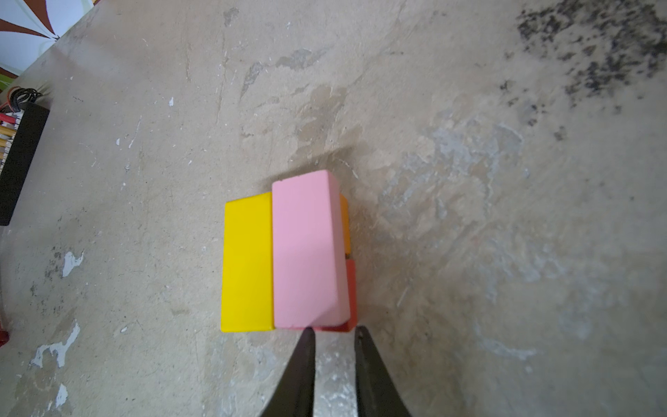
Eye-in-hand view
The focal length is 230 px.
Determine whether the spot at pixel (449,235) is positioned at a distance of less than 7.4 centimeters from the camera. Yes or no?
no
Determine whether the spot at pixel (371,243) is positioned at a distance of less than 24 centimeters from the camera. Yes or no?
yes
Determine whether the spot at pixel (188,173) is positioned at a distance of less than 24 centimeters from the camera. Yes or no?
yes
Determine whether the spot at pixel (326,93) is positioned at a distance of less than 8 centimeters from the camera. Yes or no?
no
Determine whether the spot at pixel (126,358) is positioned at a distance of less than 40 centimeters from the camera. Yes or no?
yes
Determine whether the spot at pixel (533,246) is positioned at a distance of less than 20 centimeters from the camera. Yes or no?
yes
